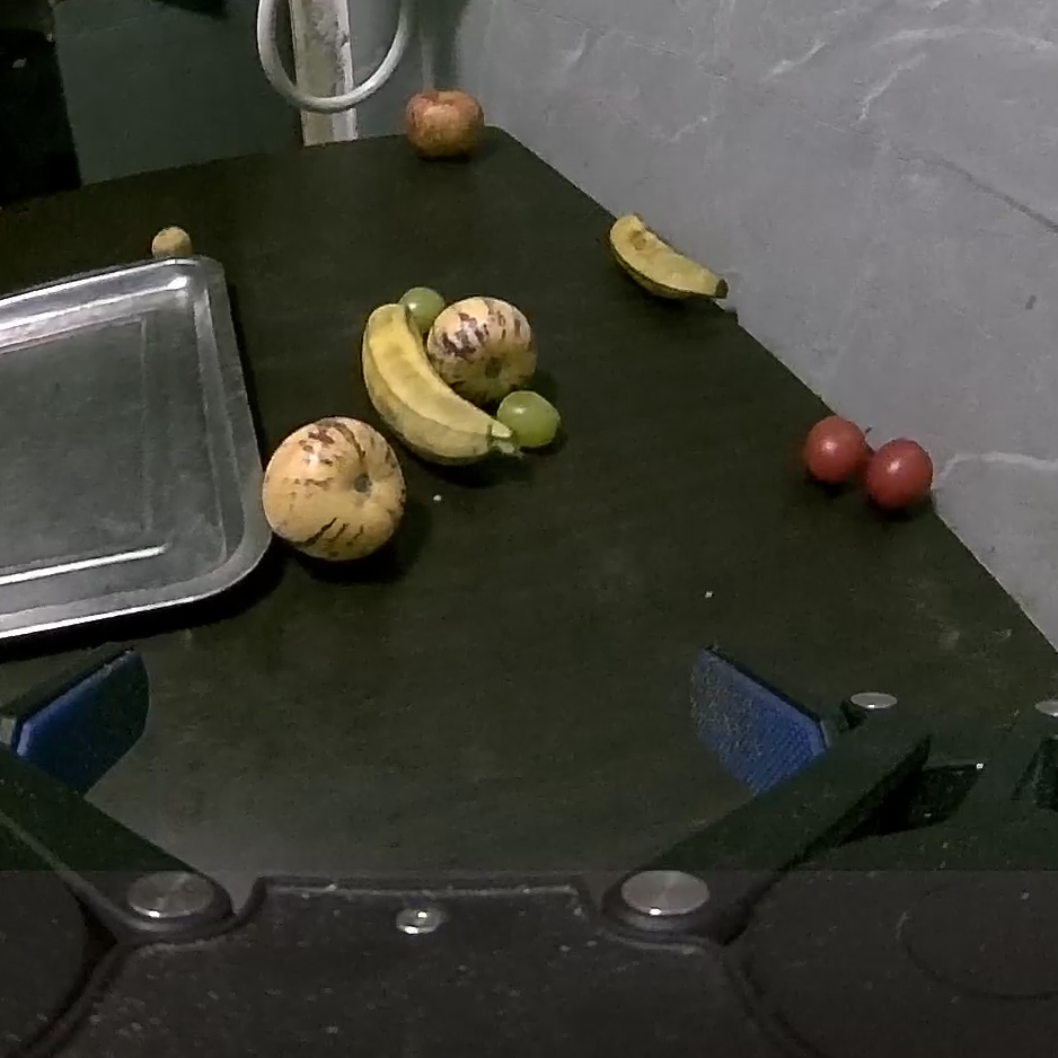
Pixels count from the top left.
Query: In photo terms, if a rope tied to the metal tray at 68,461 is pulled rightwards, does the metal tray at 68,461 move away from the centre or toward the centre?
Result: toward the centre
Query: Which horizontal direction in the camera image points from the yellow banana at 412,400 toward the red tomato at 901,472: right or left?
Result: right
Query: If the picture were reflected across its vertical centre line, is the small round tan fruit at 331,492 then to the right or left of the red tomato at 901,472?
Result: right
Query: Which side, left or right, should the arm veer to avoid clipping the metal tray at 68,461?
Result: right
